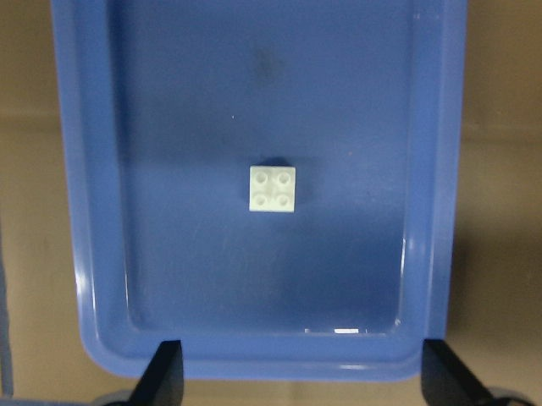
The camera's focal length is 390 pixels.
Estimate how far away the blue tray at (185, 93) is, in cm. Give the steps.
Actual span ~ 26.4 cm
Opposite edges: (69, 190), (455, 190)
Span in pixels = 455 - 69 = 386 px
Distance = focal length * actual span / span in pixels = 390 * 26.4 / 386 = 26.7 cm
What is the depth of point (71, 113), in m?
0.263
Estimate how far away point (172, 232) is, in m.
0.305
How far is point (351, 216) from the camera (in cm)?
30.0
